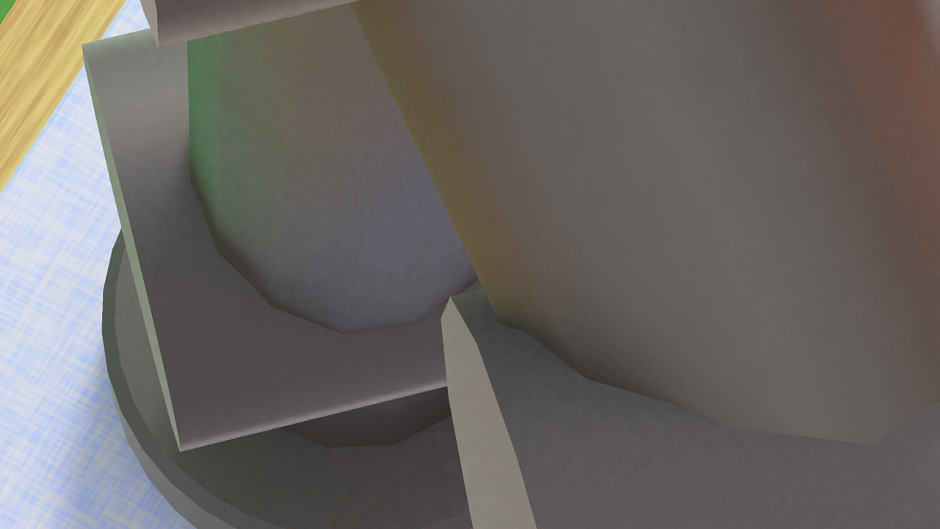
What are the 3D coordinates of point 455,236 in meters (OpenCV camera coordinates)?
(-0.003, -0.006, 0.927)

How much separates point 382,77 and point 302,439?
42.1 cm

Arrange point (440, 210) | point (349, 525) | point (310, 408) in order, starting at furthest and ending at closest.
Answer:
point (349, 525) → point (310, 408) → point (440, 210)

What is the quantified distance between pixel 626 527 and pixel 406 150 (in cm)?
22.5

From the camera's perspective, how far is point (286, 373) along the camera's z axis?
1.045 m

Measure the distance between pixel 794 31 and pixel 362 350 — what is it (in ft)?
1.551

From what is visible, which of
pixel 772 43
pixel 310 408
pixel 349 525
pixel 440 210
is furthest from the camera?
pixel 349 525

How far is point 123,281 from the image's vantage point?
3.826 feet

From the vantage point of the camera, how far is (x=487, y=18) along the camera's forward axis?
58.2 cm

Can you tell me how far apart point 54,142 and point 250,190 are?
0.320m

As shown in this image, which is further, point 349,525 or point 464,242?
point 349,525

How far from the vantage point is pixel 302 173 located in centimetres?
84.9

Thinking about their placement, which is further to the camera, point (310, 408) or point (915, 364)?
point (310, 408)

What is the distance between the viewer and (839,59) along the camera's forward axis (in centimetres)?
58.5

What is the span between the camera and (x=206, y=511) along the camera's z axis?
3.762ft

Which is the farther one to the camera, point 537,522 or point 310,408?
point 310,408

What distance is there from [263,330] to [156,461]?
127 millimetres

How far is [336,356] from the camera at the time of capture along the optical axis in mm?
1045

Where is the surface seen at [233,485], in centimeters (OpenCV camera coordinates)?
(-6.6, 6.1, 114.5)

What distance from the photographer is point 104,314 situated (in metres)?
1.166

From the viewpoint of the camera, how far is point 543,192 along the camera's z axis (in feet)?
1.943

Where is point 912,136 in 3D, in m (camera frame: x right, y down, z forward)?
(0.064, -0.018, 0.594)

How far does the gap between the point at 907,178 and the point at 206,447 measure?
1.890 ft
